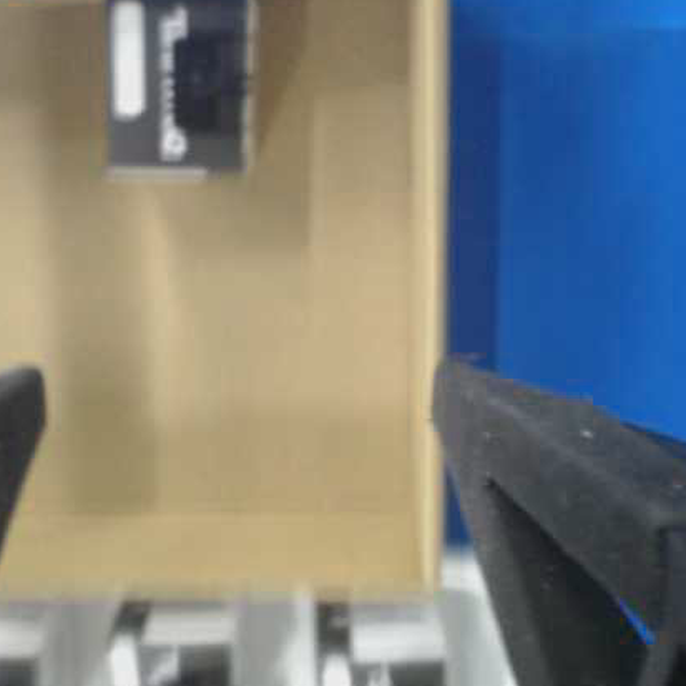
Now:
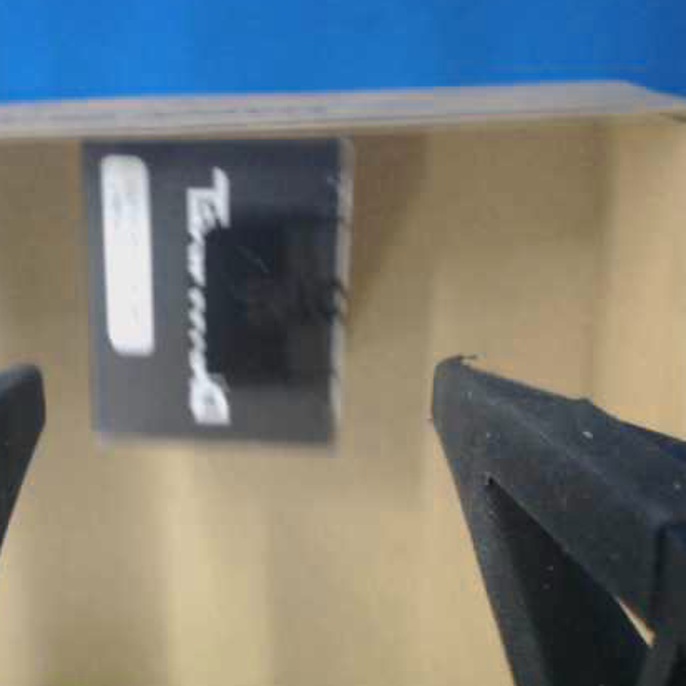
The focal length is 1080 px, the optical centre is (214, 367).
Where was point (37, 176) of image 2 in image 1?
[71, 42]
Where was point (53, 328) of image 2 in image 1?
[79, 141]
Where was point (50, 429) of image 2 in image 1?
[75, 211]
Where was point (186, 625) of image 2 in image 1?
[163, 349]
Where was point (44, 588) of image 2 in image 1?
[68, 325]
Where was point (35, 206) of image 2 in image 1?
[69, 61]
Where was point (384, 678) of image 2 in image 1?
[293, 385]
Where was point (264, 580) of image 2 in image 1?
[214, 315]
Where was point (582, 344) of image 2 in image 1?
[409, 147]
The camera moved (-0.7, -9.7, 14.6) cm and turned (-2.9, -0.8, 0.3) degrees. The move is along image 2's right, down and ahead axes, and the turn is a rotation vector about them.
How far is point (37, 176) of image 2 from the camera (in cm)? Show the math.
Same point in image 1: (71, 42)
Lens distortion: small
Corrected for the turn = (71, 42) rotated by (2.9, 0.8, -0.3) degrees = (82, -17)
Shift in y = -17 - 176 = -193 px
Pixels from centre = -17 - 367 = -384 px
Depth = (focal length * move down - pixels from centre * move ahead) / shift = (1080 * (-9.7) - (-384) * 14.6) / (-193) = (-10476 - (-5606.4)) / (-193) = -4869.6 / (-193) = 25.2 cm
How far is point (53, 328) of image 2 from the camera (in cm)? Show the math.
Same point in image 1: (79, 141)
Lens distortion: small
Corrected for the turn = (79, 141) rotated by (2.9, 0.8, -0.3) degrees = (91, 84)
Shift in y = 84 - 328 = -244 px
Pixels from centre = 84 - 367 = -283 px
Depth = (focal length * move down - pixels from centre * move ahead) / shift = (1080 * (-9.7) - (-283) * 14.6) / (-244) = (-10476 - (-4131.8)) / (-244) = -6344.2 / (-244) = 26.0 cm
